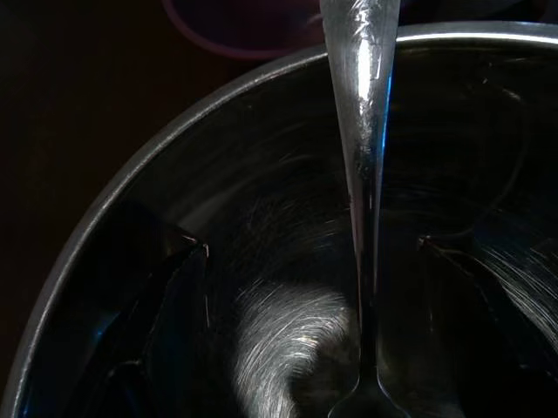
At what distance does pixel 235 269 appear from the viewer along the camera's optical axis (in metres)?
0.14

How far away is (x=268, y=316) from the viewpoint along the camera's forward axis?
150 millimetres

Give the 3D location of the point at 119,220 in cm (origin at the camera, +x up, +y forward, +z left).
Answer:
(-0.3, 10.1, 4.7)

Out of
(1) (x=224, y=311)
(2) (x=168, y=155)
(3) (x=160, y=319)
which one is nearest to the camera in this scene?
(3) (x=160, y=319)

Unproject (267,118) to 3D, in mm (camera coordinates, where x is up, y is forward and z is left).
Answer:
(26, 103, 5)

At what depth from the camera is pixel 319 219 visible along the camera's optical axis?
5.34 inches

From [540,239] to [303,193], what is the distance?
0.08 m

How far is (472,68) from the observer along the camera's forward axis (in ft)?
0.30

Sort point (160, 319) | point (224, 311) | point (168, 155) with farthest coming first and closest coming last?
point (224, 311) → point (168, 155) → point (160, 319)

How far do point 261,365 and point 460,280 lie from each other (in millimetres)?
101

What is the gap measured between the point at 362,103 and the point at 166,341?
70 millimetres

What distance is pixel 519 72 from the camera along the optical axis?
0.09 meters

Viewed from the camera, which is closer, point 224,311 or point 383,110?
point 383,110

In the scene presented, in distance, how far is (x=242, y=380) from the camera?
0.15 meters

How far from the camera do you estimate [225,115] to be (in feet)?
0.32

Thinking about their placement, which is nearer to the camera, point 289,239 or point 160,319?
point 160,319

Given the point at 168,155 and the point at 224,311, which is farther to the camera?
the point at 224,311

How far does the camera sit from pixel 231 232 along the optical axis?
0.14 meters

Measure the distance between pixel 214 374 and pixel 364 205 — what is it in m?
0.09

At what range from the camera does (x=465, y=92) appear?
9.8 centimetres

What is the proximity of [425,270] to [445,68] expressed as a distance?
52mm

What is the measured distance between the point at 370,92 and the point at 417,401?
0.366 ft

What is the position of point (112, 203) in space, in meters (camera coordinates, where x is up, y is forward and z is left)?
(0.002, 0.097, 0.047)
